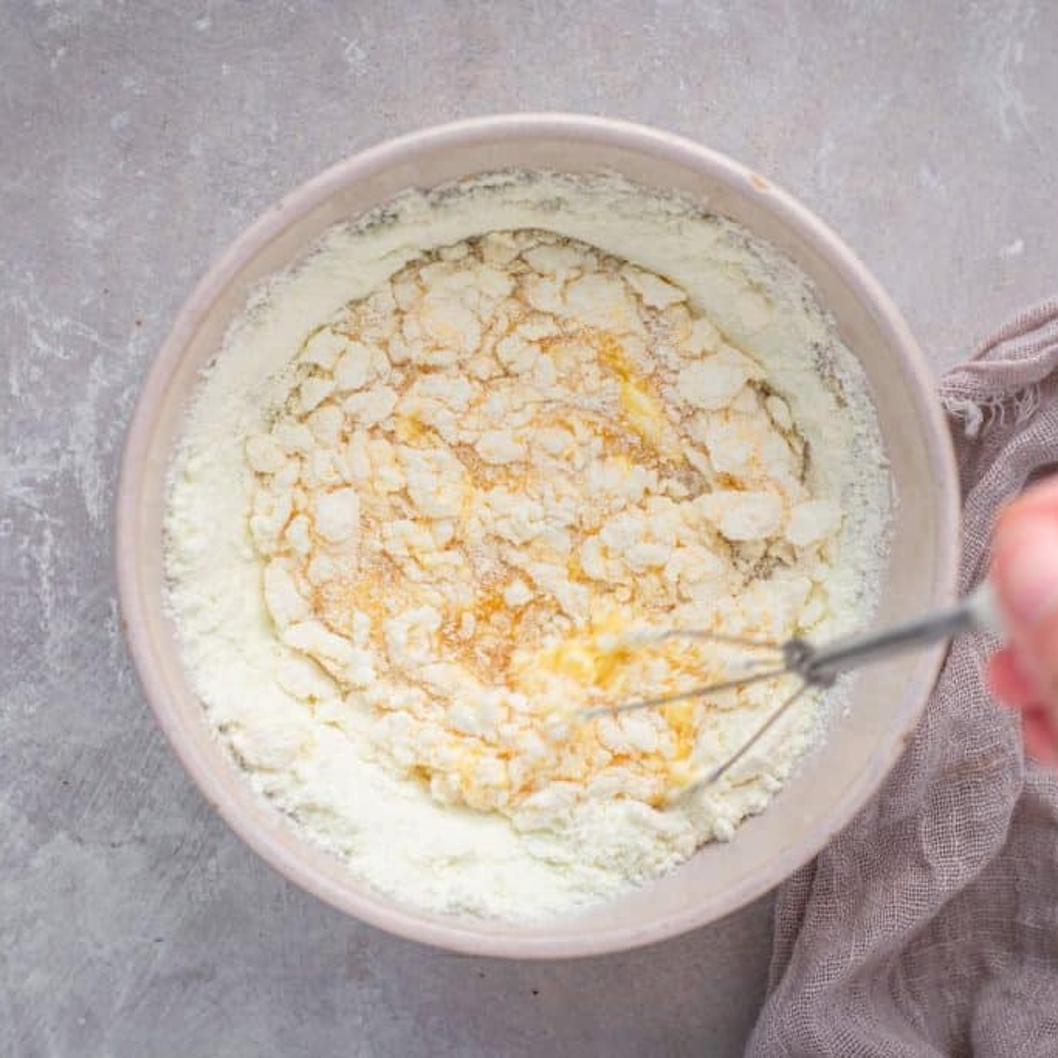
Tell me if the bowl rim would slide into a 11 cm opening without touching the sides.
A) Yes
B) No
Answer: B
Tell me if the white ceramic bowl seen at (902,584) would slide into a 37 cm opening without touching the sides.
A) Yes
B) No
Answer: A
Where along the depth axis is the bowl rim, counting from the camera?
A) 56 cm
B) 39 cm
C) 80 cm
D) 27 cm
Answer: A
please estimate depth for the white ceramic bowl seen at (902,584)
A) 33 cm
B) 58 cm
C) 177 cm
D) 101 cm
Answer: B
